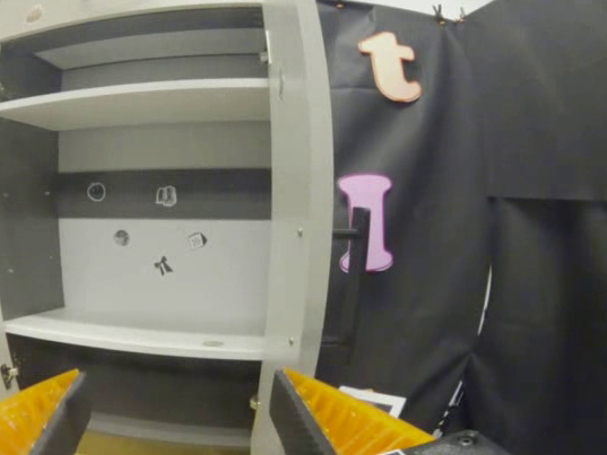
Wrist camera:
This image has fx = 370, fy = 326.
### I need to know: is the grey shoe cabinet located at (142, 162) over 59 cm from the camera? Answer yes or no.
yes

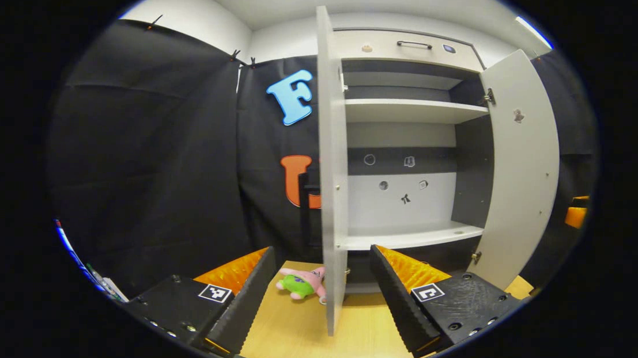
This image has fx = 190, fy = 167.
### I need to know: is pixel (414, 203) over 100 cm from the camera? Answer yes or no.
no

